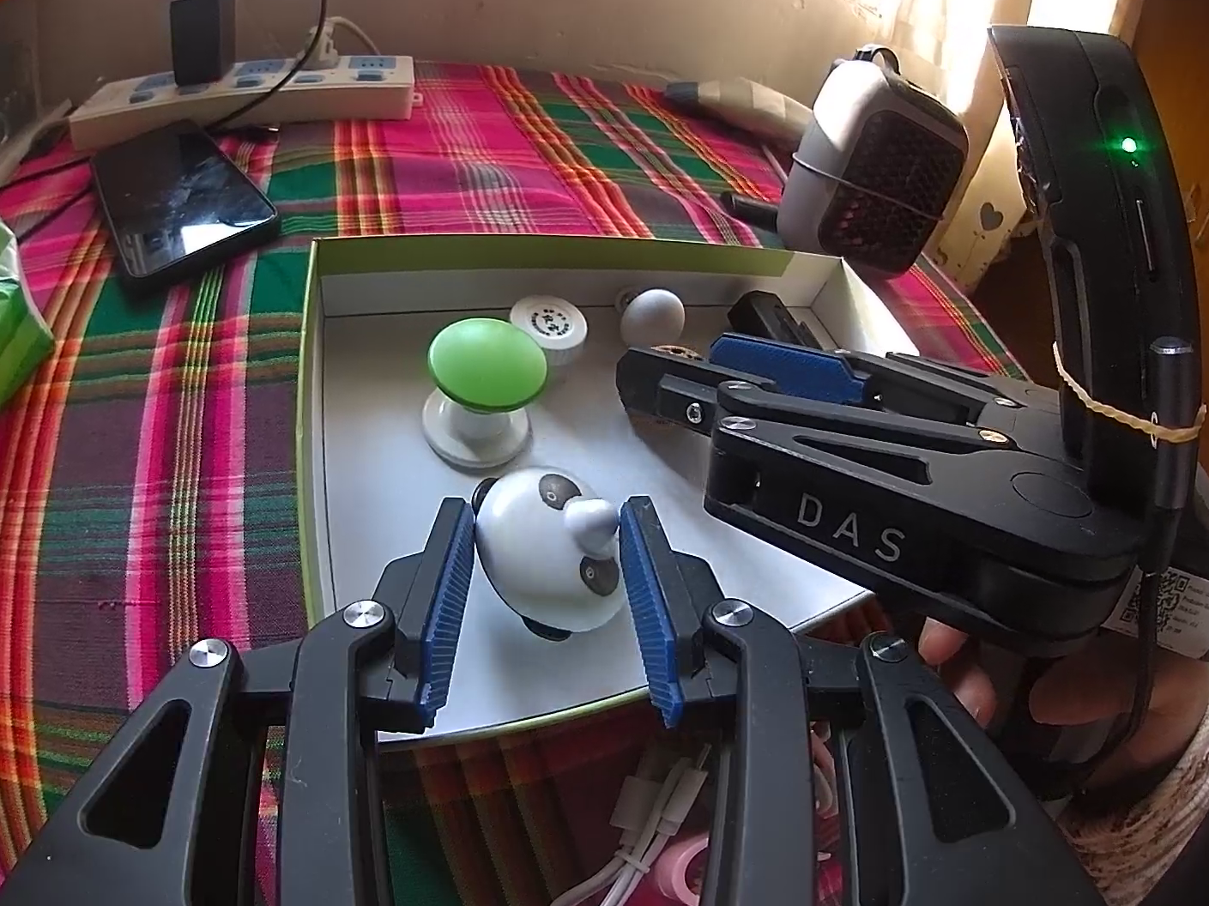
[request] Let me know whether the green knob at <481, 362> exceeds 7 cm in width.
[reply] No.
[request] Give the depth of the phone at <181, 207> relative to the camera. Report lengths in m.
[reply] About 0.194 m.
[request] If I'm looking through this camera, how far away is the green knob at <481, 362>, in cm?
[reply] About 14.1 cm.
